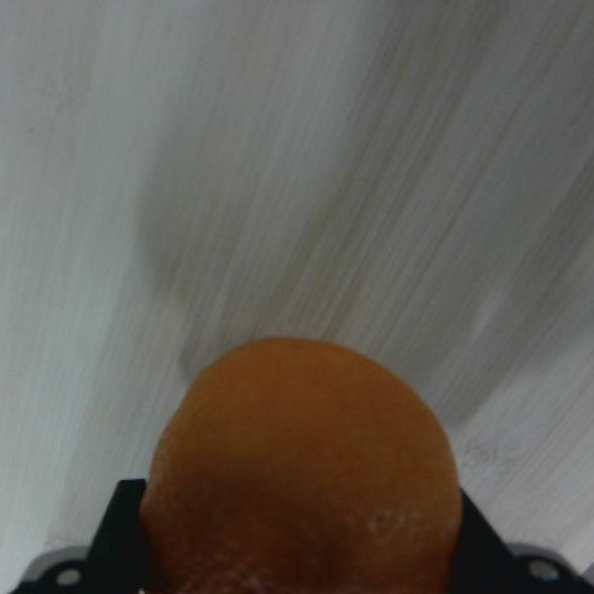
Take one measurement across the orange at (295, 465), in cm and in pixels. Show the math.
True span ≈ 7.2 cm
Edge pixels: (151, 465), (454, 465)
Span in the image = 454 - 151 = 303 px
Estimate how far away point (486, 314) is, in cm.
15.7
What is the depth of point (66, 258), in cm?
15.1
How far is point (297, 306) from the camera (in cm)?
15.6
